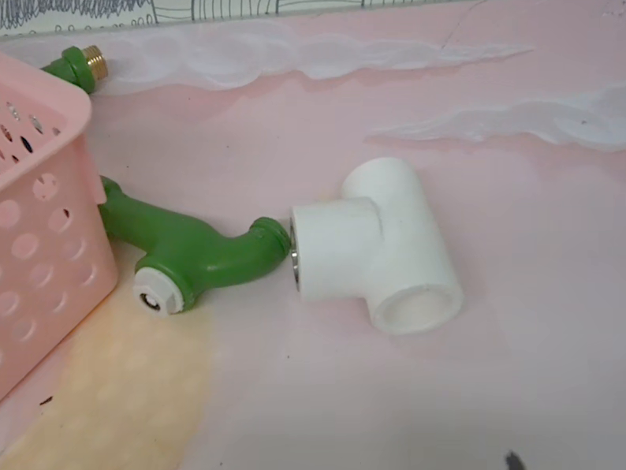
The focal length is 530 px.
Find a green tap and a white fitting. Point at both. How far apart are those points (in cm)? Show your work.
Green tap: pixel (193, 260), depth: about 22.0 cm
White fitting: pixel (372, 254), depth: about 20.0 cm
Difference across the image: about 7.0 cm
Depth difference = 22.0 - 20.0 = 2.0 cm
Straight-line distance = sqrt(difference across the image^2 + depth difference^2) = sqrt(7.0^2 + 2.0^2) = 7.3 cm
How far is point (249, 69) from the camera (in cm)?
36.3
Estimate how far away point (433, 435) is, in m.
0.19
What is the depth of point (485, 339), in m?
0.21
